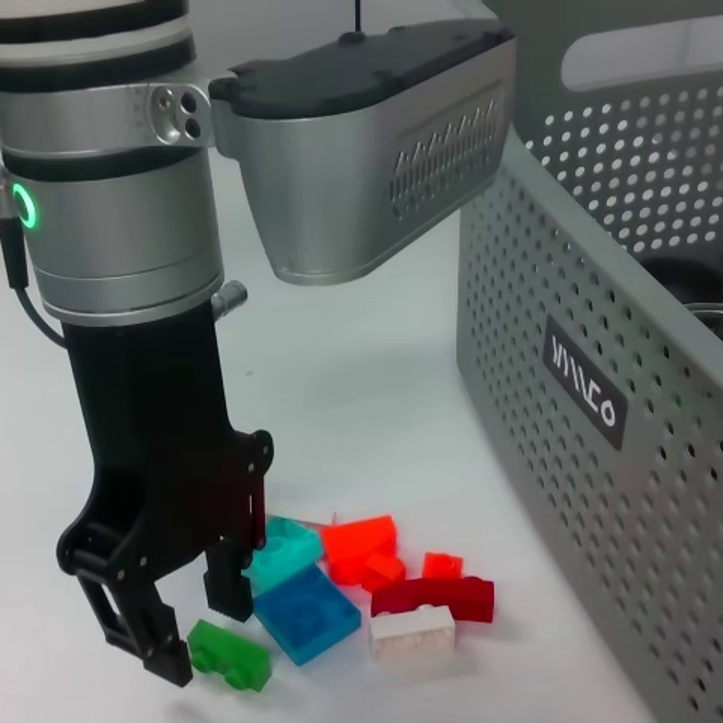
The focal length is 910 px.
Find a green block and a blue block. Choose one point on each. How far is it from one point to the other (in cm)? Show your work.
Green block: pixel (223, 654), depth ~ 34.9 cm
Blue block: pixel (303, 610), depth ~ 36.4 cm
Gap across the image ~ 3.3 cm
Depth gap = 36.4 - 34.9 = 1.5 cm
Distance = sqrt(gap across the image**2 + depth gap**2) = sqrt(3.3**2 + 1.5**2) = 3.6 cm
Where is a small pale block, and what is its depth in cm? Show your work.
Position in the image: (424, 631)
Edges: (370, 638), (454, 626)
Span in pixels = sqrt((454 - 370)**2 + (638 - 626)**2) = 85 px
Actual span ~ 3.2 cm
Depth = focal length * actual span / span in pixels = 910 * 3.2 / 85 = 34.3 cm
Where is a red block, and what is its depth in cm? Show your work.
Position in the image: (467, 595)
Edges: (374, 594), (493, 601)
Span in pixels = sqrt((493 - 374)**2 + (601 - 594)**2) = 119 px
Actual span ~ 4.6 cm
Depth = focal length * actual span / span in pixels = 910 * 4.6 / 119 = 35.2 cm
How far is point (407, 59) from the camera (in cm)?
22.8
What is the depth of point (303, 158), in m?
0.21
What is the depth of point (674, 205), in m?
0.49
